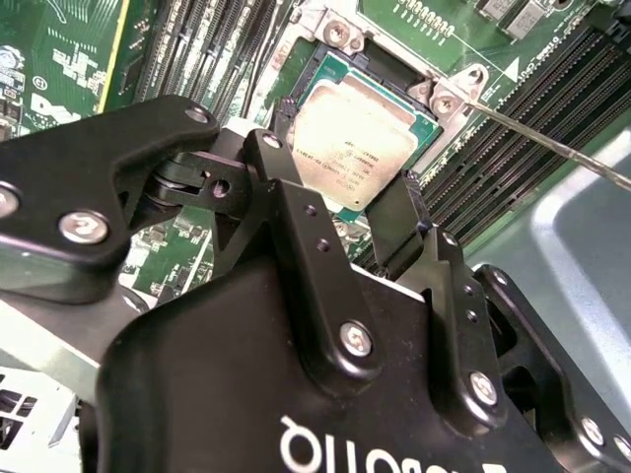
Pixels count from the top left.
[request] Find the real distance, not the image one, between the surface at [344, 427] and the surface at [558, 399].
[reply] Just about 6 cm.
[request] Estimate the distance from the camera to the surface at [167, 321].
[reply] 6 cm from the camera.
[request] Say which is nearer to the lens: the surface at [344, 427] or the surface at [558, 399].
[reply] That would be the surface at [344, 427].
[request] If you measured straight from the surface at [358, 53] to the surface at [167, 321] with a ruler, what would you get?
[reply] Just about 11 cm.
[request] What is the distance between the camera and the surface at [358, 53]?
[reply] Roughly 13 cm from the viewpoint.
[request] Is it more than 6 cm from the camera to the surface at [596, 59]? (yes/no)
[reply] yes
